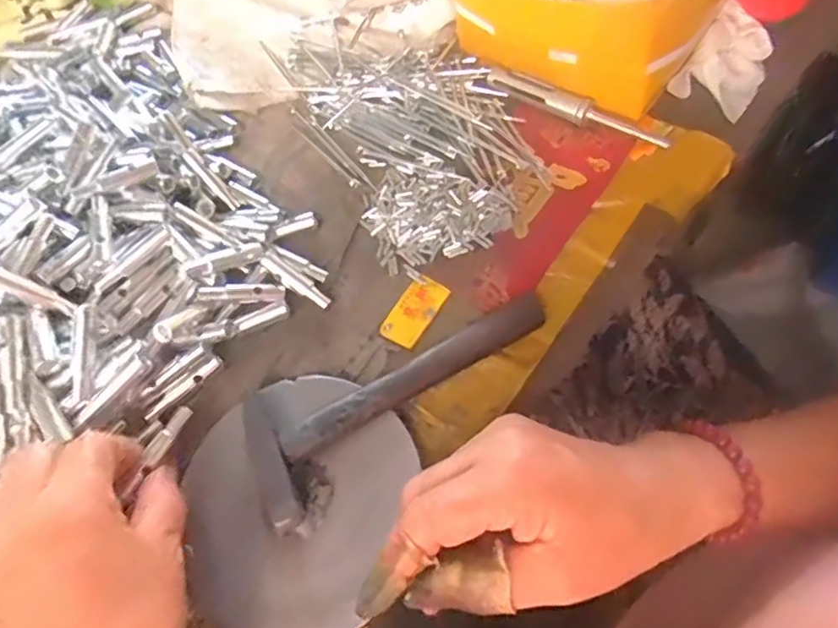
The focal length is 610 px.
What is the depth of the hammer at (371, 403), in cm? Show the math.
Opposite edges: (266, 520), (536, 294)
Physical size across the view ≈ 19.4 cm
Size in pixels = √((536 − 266)² + (520 − 294)²) = 352 px
Depth = focal length × physical size / size in pixels = 610 × 19.4 / 352 = 33.6 cm
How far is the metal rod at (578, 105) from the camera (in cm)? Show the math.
Opposite edges: (487, 75), (669, 147)
Physical size across the view ≈ 13.7 cm
Size in pixels = √((669 − 487)² + (147 − 75)²) = 196 px
Depth = focal length × physical size / size in pixels = 610 × 13.7 / 196 = 42.6 cm
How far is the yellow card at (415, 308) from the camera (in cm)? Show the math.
Opposite edges: (436, 282), (392, 343)
Physical size across the view ≈ 4.6 cm
Size in pixels = √((436 − 392)² + (343 − 282)²) = 75 px
Depth = focal length × physical size / size in pixels = 610 × 4.6 / 75 = 37.4 cm
